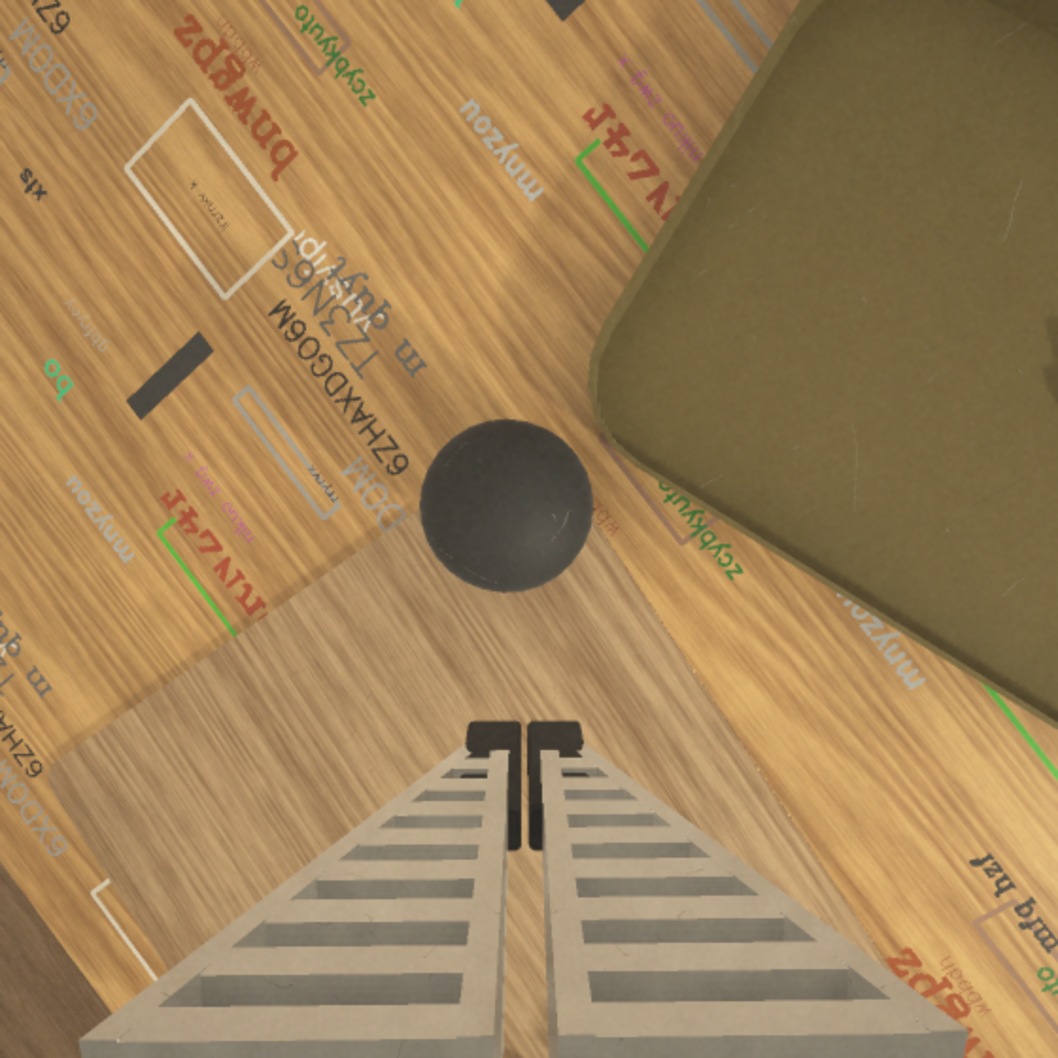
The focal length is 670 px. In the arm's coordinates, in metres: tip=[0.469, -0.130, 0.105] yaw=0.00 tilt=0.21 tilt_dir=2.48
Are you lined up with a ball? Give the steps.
Ball: pixel (507, 505)
Spot straight below the gripper: (586, 589)
Gap right in the image: about -0.019 m
Gap up in the image: about 0.035 m
Image right, in the arm's axes = (cos(yaw), sin(yaw)) = (cos(0.00), sin(0.00)) = (1.000, 0.000)
Image up, in the arm's axes = (-sin(yaw), cos(yaw)) = (0.000, 1.000)
Move = gap right * image right + gap up * image up = -0.019 * (1.000, 0.000) + 0.035 * (0.000, 1.000) = (-0.019, 0.035) m
Goal = tip + move = (0.469, -0.130) + (-0.019, 0.035) = (0.450, -0.095) m
Length of the move = sqrt((-0.019)^2 + 0.035^2) = 0.040 m
Lined up (within 0.02 m)? 0.040 >= 0.02, so no
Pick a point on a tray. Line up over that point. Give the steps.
Tray: pixel (871, 325)
Spot straight below the gripper: (586, 589)
Gap right in the image: about 0.095 m
Gap up in the image: about 0.091 m
Image right, in the arm's axes = (cos(yaw), sin(yaw)) = (cos(0.00), sin(0.00)) = (1.000, 0.000)
Image up, in the arm's axes = (-sin(yaw), cos(yaw)) = (0.000, 1.000)
Move = gap right * image right + gap up * image up = 0.095 * (1.000, 0.000) + 0.091 * (0.000, 1.000) = (0.095, 0.091) m
Goal = tip + move = (0.469, -0.130) + (0.095, 0.091) = (0.564, -0.039) m
Length of the move = sqrt(0.095^2 + 0.091^2) = 0.132 m
Already lined up (within 0.02 m)? 0.132 >= 0.02, so no
